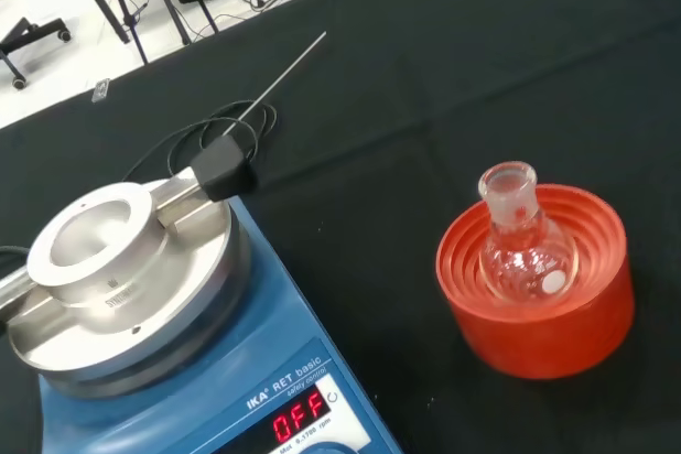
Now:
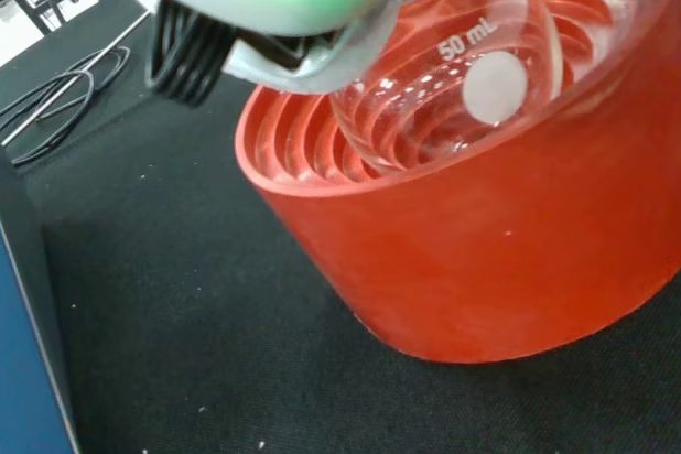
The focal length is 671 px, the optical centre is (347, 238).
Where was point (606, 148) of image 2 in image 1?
[590, 317]
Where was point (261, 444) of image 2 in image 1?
[432, 398]
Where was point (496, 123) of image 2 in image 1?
[550, 292]
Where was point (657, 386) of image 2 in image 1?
[596, 396]
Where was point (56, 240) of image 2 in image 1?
hidden
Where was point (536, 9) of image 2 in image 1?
[570, 247]
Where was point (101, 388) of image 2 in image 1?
hidden
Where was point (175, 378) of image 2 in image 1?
[380, 363]
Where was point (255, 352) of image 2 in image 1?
[421, 356]
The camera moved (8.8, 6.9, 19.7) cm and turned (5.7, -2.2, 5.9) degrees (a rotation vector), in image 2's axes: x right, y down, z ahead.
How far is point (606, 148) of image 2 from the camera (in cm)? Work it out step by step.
In image 1: (590, 317)
Lens distortion: small
With the camera's turn undone = (590, 317) rotated by (-5.7, 2.2, -5.9) degrees = (634, 360)
Disparity in y = 360 - 148 = 212 px
Pixels from centre = 360 - 238 = 122 px
Depth = (focal length * move down - pixels from centre * move ahead) / disparity = (671 * 6.9 - 122 * 19.7) / 212 = (4629.9 - 2403.4) / 212 = 2226.5 / 212 = 10.5 cm
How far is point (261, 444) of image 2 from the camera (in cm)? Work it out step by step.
In image 1: (432, 398)
Lens distortion: small
With the camera's turn undone = (432, 398) rotated by (-5.7, 2.2, -5.9) degrees = (481, 460)
Disparity in x = 481 - 261 = 220 px
Pixels from centre = 481 - 347 = 134 px
Depth = (focal length * move right - pixels from centre * move ahead) / disparity = (671 * 8.8 - 134 * 19.7) / 220 = (5904.8 - 2639.8) / 220 = 3265 / 220 = 14.8 cm
